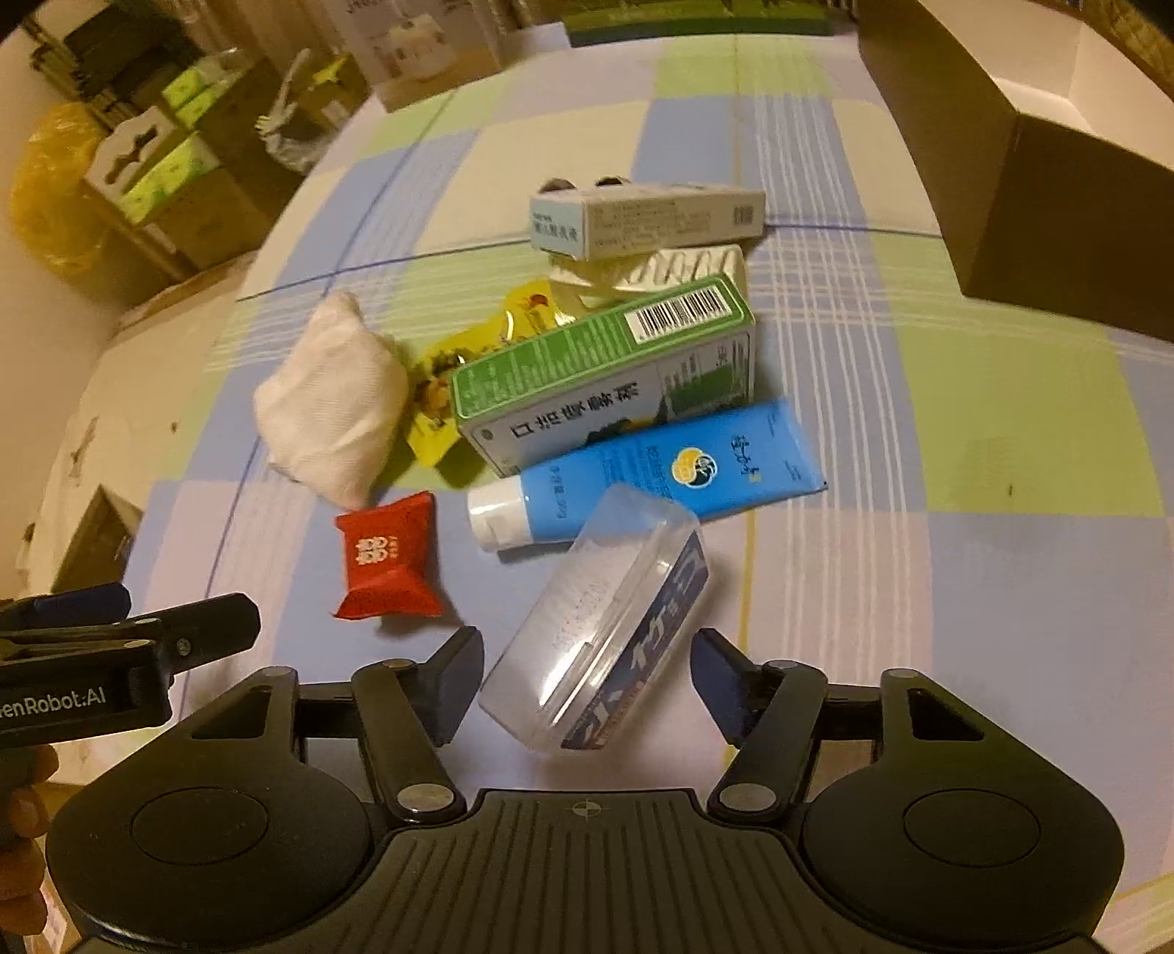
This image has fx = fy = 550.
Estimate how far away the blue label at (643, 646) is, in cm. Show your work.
True size ≈ 7.3 cm
Edge pixels: (581, 748), (702, 553)
Apparent size = √((702 − 581)² + (748 − 553)²) = 229 px
Distance from the camera = focal length × true size / apparent size = 550 × 7.3 / 229 = 17.5 cm
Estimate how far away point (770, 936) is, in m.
0.036
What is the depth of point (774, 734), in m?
0.072
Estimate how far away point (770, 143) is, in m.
0.299
